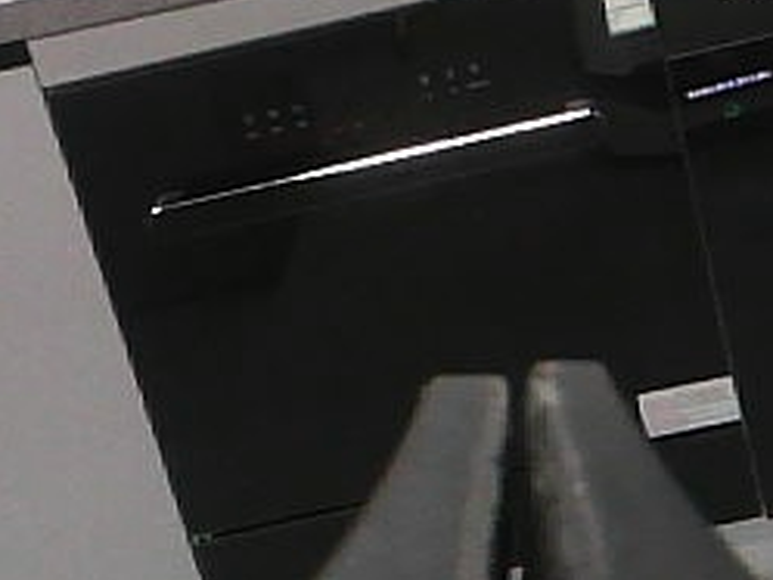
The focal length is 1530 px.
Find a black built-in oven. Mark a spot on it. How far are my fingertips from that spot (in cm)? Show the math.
Where the fingertips would meet: at (503, 472), depth ≈ 12.0 cm
Black built-in oven: at (349, 212), depth ≈ 150.3 cm
Ahead = object depth - fingertip depth = 150.3 - 12.0 = 138.3 cm
Right of the fingertips ≈ -14.8 cm
Down from the fingertips ≈ 9.1 cm
Distance = sqrt(ahead^2 + right^2 + down^2) = sqrt(138.3^2 + (-14.8)^2 + 9.1^2) = 139.4 cm
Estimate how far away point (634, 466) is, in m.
0.100
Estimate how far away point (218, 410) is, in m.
1.559
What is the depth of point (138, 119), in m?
1.475
